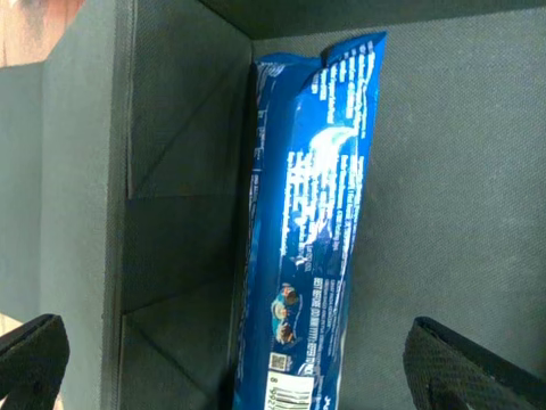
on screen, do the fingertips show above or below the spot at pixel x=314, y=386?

Above.

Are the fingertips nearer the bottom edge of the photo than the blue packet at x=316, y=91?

Yes.

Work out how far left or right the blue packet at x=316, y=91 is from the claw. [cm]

Right 3.1 cm.

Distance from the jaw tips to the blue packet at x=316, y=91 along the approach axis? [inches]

2.6 in.

